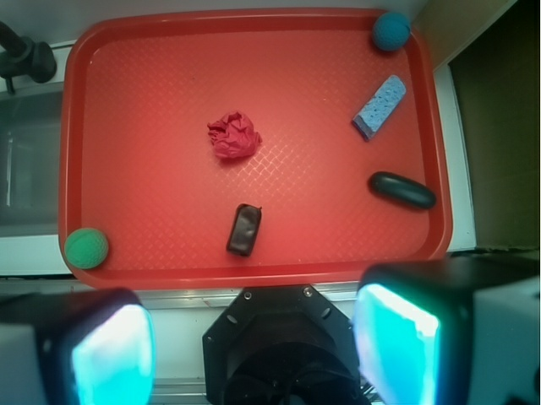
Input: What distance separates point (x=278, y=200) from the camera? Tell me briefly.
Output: Approximately 297 mm.
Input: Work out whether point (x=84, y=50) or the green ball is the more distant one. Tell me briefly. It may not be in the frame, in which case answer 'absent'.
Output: The more distant is point (x=84, y=50).
